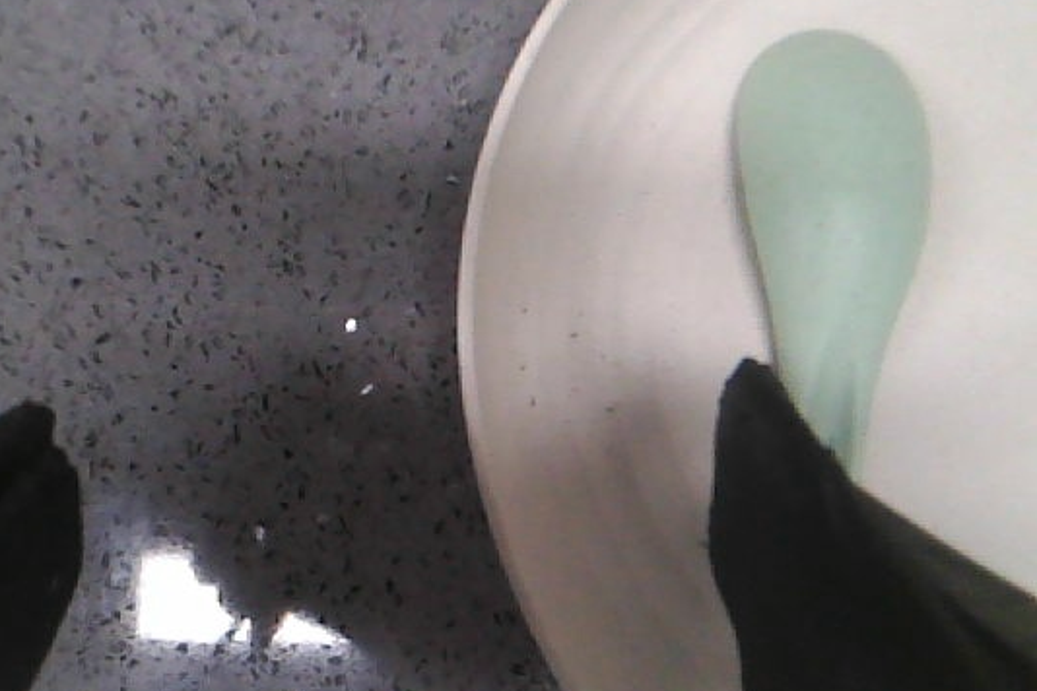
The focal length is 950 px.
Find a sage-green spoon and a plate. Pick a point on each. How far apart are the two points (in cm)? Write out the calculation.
Sage-green spoon: pixel (832, 136), depth ≈ 18.5 cm
Plate: pixel (612, 296), depth ≈ 19.4 cm
Difference in the image plane ≈ 5.1 cm
Depth difference = 19.4 - 18.5 = 0.9 cm
Straight-line distance = √(difference in the image plane² + depth difference²) = √(5.1² + 0.9²) = 5.2 cm
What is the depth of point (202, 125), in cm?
20.5
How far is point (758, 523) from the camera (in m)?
0.10
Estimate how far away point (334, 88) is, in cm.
20.5
